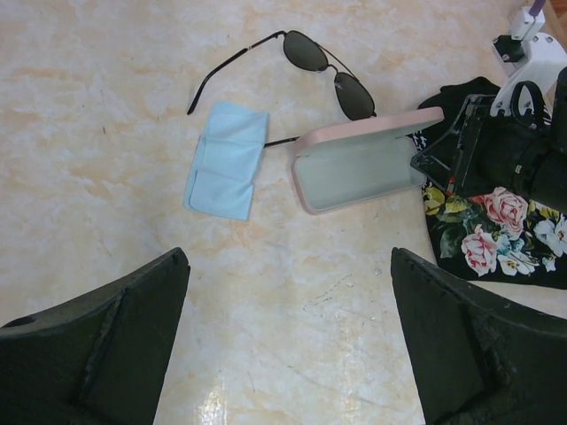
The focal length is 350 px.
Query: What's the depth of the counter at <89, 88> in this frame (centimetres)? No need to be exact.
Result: 37 centimetres
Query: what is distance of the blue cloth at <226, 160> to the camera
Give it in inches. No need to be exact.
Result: 15 inches
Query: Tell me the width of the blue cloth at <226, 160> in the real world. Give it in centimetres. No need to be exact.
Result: 7 centimetres
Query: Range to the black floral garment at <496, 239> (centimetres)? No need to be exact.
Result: 42 centimetres
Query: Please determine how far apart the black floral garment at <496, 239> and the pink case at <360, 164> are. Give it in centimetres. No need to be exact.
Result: 19 centimetres
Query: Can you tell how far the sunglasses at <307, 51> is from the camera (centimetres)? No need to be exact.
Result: 40 centimetres
